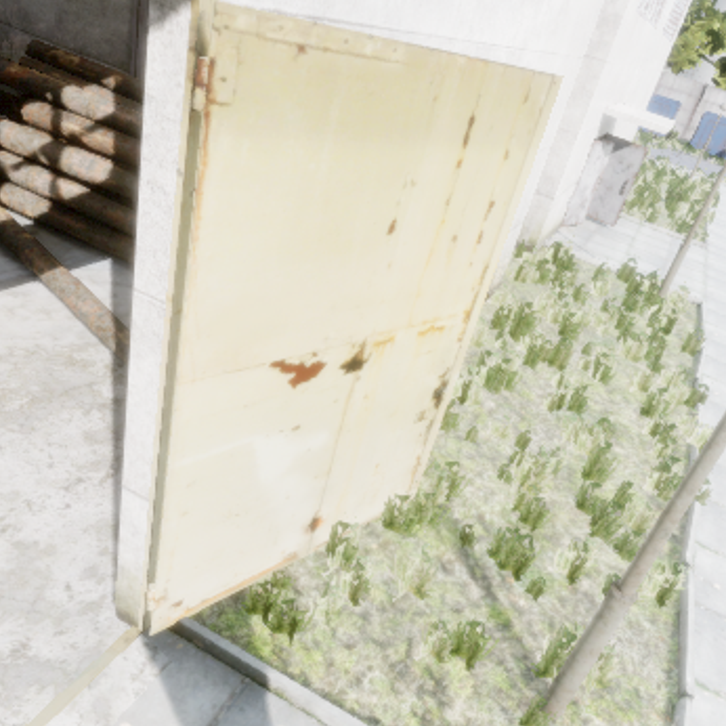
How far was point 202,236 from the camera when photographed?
3.24m

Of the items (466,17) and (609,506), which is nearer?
(466,17)

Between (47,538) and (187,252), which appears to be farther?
(47,538)

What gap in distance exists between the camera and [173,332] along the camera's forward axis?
3.51 m

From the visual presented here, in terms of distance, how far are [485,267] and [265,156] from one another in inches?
93.0

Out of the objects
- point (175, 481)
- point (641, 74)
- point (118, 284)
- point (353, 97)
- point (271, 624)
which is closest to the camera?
point (353, 97)

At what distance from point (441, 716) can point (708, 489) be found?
4.49 meters

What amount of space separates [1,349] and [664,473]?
290 inches

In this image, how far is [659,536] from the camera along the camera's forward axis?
154 inches

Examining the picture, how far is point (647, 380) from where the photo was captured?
9828mm

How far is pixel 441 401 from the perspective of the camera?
5.77 m

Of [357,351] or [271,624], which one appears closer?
[357,351]

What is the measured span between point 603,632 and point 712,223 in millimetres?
22730

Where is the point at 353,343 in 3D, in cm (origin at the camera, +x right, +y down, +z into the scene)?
(-5, -12, 447)

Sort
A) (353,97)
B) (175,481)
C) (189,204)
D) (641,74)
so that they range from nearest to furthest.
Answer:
(189,204), (353,97), (175,481), (641,74)

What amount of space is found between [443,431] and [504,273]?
536 cm

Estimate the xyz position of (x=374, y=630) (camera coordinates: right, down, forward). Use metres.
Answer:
(0.10, 2.09, 5.14)

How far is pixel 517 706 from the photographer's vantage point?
189 inches

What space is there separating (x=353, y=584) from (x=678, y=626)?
3094 mm

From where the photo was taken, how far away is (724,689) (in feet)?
17.5

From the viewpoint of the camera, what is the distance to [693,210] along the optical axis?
22386 millimetres

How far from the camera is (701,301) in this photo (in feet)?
47.2

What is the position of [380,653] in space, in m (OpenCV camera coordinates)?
(0.15, 2.20, 4.97)
